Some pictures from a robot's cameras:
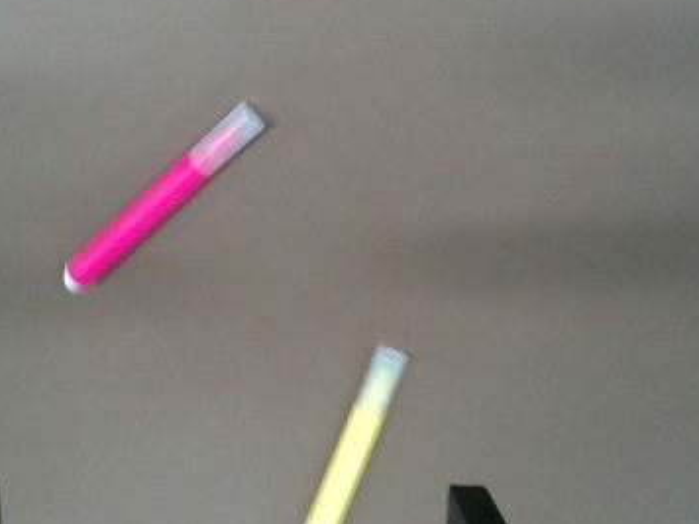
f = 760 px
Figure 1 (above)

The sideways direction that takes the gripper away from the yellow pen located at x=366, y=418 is left.
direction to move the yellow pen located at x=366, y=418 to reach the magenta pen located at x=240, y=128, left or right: left
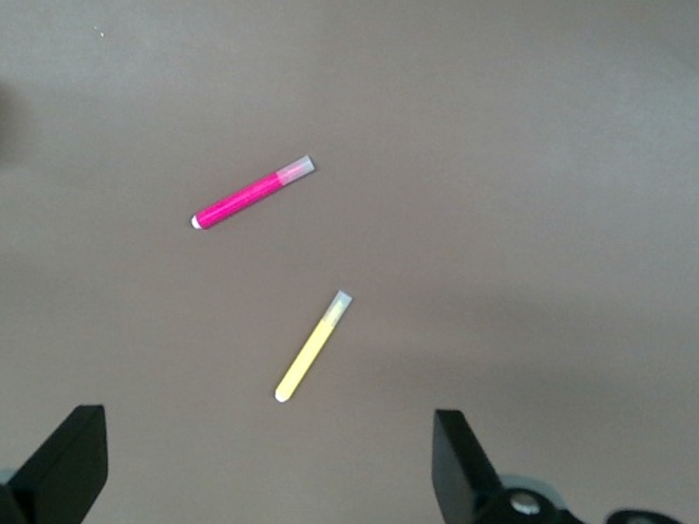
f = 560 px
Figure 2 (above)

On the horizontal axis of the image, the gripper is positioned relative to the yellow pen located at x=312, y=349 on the left.
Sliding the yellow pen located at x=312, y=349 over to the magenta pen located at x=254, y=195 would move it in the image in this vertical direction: up.
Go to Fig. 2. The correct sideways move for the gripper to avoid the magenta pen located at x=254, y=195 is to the right.
